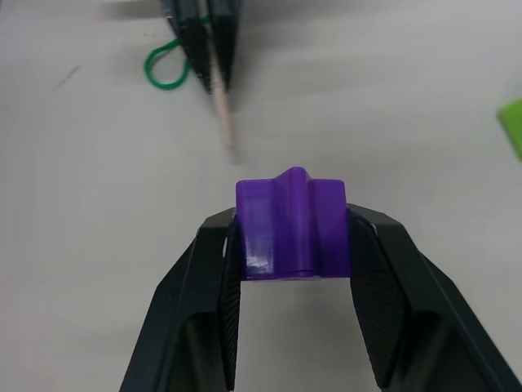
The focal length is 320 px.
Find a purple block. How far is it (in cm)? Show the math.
Position in the image: (292, 212)
Edge pixels: (240, 226), (346, 220)
Span in the image = sqrt((346 - 240)^2 + (226 - 220)^2) = 106 px
True span: about 2.9 cm
Depth = focal length * true span / span in the image = 320 * 2.9 / 106 = 8.8 cm
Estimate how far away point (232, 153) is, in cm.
14.4
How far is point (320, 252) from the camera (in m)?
0.084
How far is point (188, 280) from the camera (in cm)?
6.4
